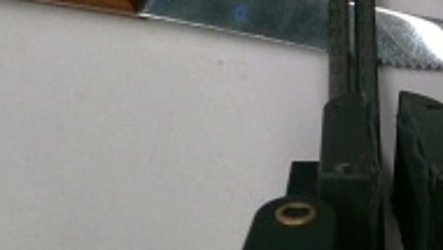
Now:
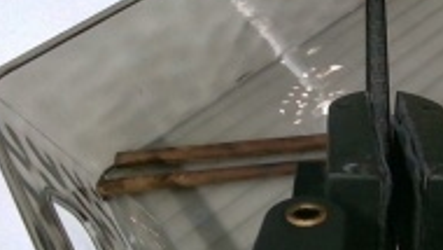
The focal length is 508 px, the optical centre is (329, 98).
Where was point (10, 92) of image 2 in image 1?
out of view
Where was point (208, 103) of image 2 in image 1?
out of view
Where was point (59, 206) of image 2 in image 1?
out of view
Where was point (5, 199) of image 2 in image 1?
out of view
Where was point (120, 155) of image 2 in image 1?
out of view
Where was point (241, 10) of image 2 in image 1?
out of view
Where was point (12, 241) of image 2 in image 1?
out of view
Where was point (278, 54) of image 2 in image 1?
out of view
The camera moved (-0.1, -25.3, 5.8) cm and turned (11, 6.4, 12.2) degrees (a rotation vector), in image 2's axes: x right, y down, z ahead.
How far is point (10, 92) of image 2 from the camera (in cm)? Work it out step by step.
In image 1: out of view, so can't triangulate
Depth by eye ≈ 16.5 cm
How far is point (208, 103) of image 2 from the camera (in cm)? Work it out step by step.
In image 1: out of view, so can't triangulate
Depth by eye ≈ 23.6 cm
